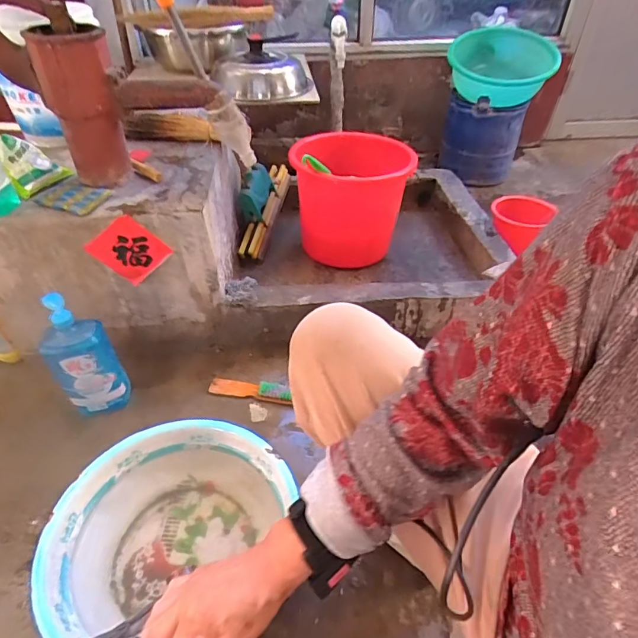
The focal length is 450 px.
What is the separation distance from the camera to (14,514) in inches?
31.05

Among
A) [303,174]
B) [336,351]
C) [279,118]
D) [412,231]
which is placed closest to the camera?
[336,351]

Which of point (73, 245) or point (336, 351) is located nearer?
point (336, 351)

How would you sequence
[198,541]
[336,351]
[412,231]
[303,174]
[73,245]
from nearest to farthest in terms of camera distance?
[336,351]
[198,541]
[73,245]
[303,174]
[412,231]

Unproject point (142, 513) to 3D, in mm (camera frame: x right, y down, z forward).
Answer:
(-298, 329, 759)

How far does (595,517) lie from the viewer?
0.710ft

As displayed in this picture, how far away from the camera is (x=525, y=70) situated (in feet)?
6.001

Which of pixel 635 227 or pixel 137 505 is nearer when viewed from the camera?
pixel 635 227

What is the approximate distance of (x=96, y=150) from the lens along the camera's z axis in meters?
0.890

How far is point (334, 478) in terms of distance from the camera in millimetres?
405

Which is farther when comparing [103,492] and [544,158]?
[544,158]

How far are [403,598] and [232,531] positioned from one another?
28.8 centimetres

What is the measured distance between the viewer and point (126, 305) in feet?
3.271

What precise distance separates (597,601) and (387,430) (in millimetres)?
196

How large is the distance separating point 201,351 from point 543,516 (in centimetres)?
92.5

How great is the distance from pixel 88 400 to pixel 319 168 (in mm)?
749

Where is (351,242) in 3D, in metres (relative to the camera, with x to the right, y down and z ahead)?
(0.092, -0.218, 1.275)

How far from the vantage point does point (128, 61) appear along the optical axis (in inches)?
68.27

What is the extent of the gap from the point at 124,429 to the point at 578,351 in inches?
34.81

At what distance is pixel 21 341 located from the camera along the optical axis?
105.9 cm

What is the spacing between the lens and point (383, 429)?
393 mm

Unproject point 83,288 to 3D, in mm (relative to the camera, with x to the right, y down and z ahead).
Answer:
(-505, -65, 961)

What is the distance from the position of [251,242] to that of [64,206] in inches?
21.09
